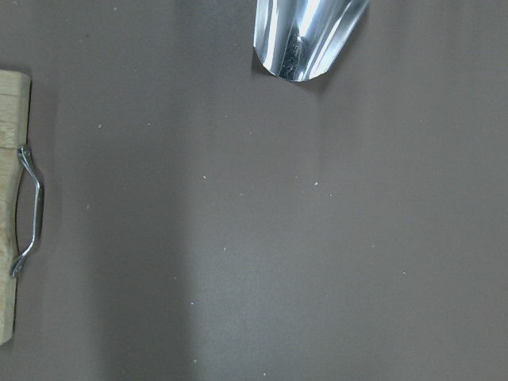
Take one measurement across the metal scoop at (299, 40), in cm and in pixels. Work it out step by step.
True span ≈ 8.0 cm
Edges: (253, 40), (346, 40)
Span in pixels = 346 − 253 = 93 px
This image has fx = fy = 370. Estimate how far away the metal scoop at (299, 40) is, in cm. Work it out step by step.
Distance = focal length × true span / span in pixels = 370 × 8.0 / 93 = 31.8 cm
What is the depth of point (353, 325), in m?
0.348
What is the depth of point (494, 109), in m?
0.339
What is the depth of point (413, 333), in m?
0.352
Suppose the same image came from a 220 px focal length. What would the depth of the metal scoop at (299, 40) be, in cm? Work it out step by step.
Distance = focal length × true span / span in pixels = 220 × 8.0 / 93 = 18.9 cm
